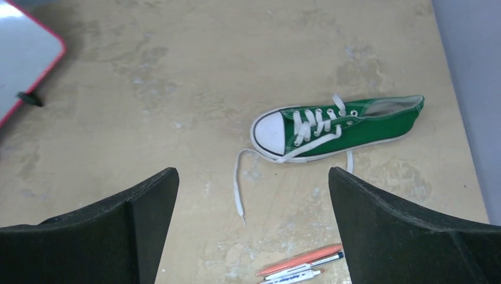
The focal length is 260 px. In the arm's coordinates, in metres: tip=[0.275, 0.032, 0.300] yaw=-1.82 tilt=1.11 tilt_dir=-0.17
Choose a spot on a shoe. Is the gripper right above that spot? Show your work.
Shoe: at (299, 134)
Spot straight below the gripper: (283, 190)
Error right in the picture ≈ 0.030 m
Error up in the picture ≈ 0.083 m
Picture right, in the arm's axes = (cos(yaw), sin(yaw)) = (cos(-1.82), sin(-1.82)) = (-0.247, -0.969)
Picture up, in the arm's axes = (-sin(yaw), cos(yaw)) = (0.969, -0.247)
Move = error right × picture right + error up × picture up = 0.030 × (-0.247, -0.969) + 0.083 × (0.969, -0.247) = (0.073, -0.050) m
Goal = tip + move = (0.275, 0.032) + (0.073, -0.050) = (0.348, -0.018) m
Distance to move = √(0.073² + (-0.050)²) = 0.088 m
Lined up (within 0.02 m)? 0.088 ≥ 0.02, so no
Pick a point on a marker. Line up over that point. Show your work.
Marker: at (312, 264)
Spot straight below the gripper: (283, 190)
Error right in the picture ≈ 0.043 m
Error up in the picture ≈ -0.115 m
Picture right, in the arm's axes = (cos(yaw), sin(yaw)) = (cos(-1.82), sin(-1.82)) = (-0.247, -0.969)
Picture up, in the arm's axes = (-sin(yaw), cos(yaw)) = (0.969, -0.247)
Move = error right × picture right + error up × picture up = 0.043 × (-0.247, -0.969) + (-0.115) × (0.969, -0.247) = (-0.122, -0.013) m
Goal = tip + move = (0.275, 0.032) + (-0.122, -0.013) = (0.153, 0.019) m
Distance to move = √((-0.122)² + (-0.013)²) = 0.123 m
Lined up to begin with (within 0.02 m)? 0.123 ≥ 0.02, so no
